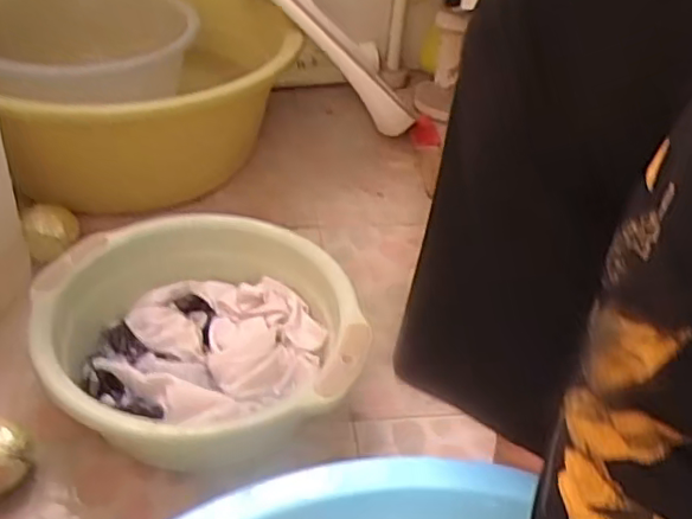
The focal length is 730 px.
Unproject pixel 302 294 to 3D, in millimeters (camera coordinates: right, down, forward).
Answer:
(-42, 34, 711)

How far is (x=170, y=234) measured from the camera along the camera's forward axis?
2.329ft

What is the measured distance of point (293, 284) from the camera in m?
0.718

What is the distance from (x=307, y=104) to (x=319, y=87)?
60 millimetres

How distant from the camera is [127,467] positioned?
2.000 ft

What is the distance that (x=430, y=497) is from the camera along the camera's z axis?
42.2 centimetres

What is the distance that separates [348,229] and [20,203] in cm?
36.8

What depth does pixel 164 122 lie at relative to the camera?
0.741 metres

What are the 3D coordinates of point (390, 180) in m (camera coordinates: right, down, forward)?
(0.060, -0.107, 0.984)

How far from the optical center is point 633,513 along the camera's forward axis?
25.2 centimetres

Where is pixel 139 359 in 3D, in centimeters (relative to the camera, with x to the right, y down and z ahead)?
(-18.6, 9.0, 65.2)

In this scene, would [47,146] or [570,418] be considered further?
[47,146]

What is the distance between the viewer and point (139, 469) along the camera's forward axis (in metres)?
0.609

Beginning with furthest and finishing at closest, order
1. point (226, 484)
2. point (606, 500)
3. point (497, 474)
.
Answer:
point (226, 484)
point (497, 474)
point (606, 500)

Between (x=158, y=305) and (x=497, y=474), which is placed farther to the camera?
(x=158, y=305)

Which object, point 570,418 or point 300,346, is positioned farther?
point 300,346

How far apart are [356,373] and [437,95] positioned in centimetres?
68.1

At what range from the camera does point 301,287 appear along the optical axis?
712 mm

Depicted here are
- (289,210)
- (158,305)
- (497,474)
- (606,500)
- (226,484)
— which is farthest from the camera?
(289,210)

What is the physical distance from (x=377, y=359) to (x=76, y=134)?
1.224 feet

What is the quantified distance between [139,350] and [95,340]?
5.1cm

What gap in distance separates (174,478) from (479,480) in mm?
294

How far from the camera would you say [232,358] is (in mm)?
642
